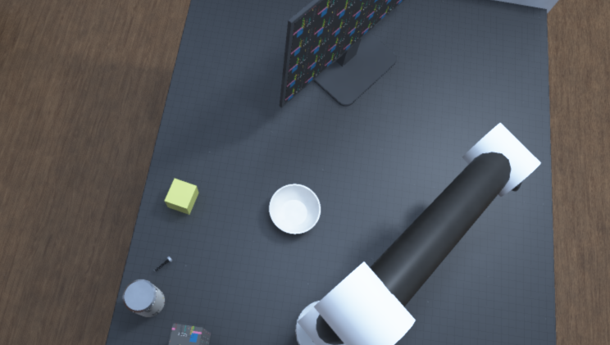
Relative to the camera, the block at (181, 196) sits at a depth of 124 centimeters.
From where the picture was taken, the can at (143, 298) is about 109 centimeters away.
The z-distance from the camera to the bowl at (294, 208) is 130 centimeters.
